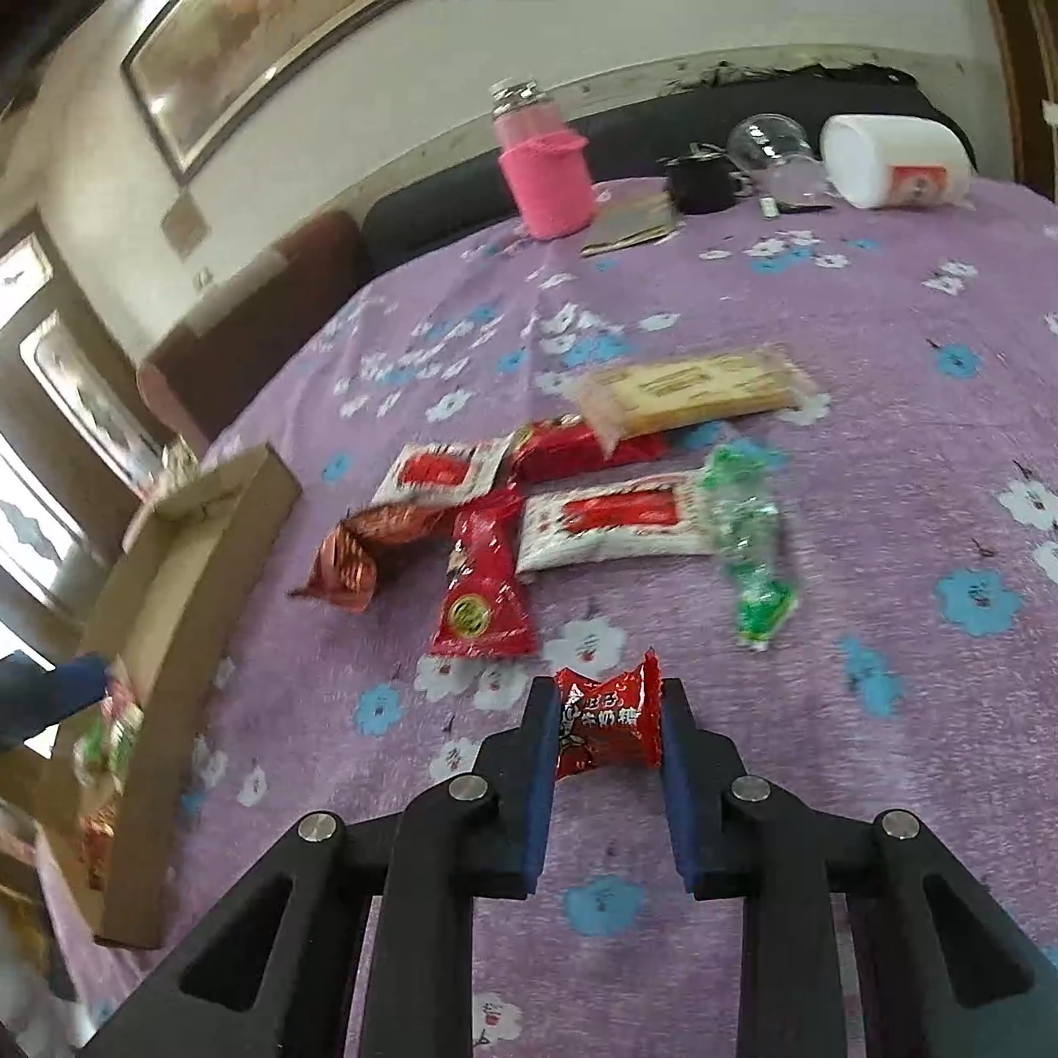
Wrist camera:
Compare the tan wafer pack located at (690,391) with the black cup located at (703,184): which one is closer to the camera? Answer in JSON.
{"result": "tan wafer pack"}

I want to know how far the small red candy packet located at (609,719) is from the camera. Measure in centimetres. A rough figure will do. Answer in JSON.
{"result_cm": 11}

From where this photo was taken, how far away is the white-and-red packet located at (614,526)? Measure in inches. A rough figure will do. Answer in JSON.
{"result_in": 6}

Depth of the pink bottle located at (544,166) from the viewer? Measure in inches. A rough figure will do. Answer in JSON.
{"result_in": 14}

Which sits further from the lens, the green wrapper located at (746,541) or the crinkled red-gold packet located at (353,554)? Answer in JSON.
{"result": "crinkled red-gold packet"}

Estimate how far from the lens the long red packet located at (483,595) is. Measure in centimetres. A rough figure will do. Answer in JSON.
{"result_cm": 16}

